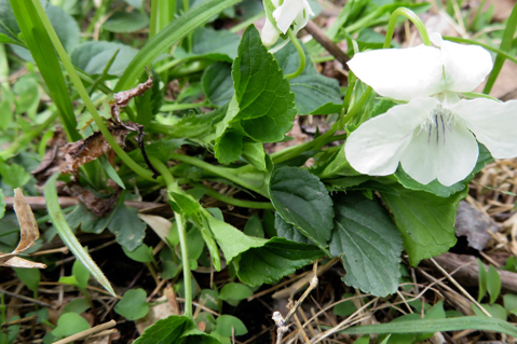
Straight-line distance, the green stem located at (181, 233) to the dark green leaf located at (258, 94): 20 mm.
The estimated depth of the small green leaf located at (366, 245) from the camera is 64 mm.
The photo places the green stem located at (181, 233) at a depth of 64 mm.
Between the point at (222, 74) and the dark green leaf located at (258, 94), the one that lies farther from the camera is the point at (222, 74).
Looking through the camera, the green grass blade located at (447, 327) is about 60 mm away.
